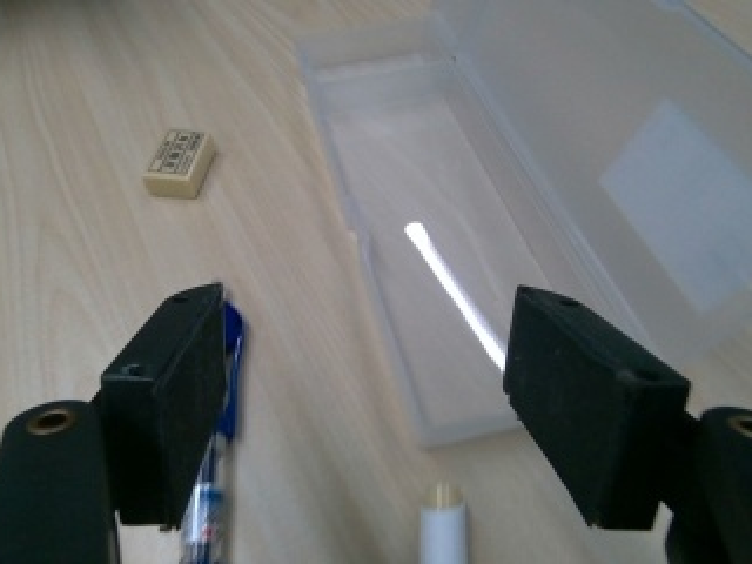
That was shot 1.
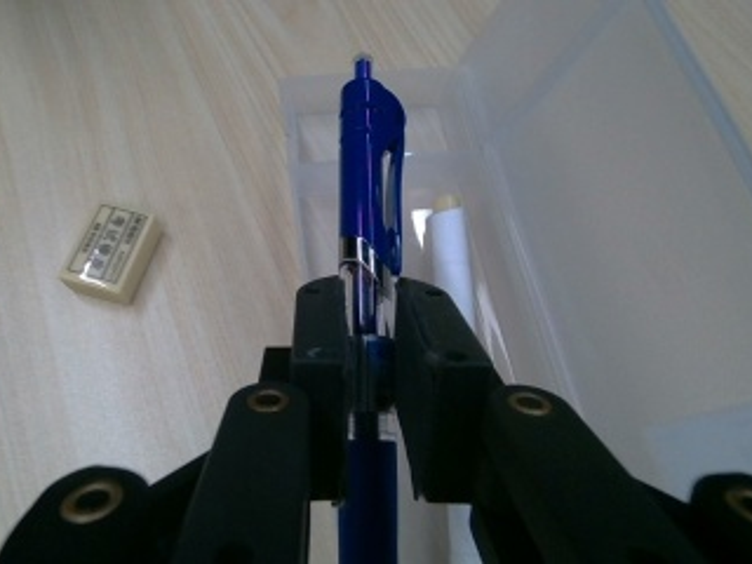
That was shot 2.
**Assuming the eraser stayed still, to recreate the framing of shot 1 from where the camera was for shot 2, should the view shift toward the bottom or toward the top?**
Toward the bottom.

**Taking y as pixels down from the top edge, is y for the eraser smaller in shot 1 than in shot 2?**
Yes.

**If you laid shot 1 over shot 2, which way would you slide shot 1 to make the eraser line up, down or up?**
Down.

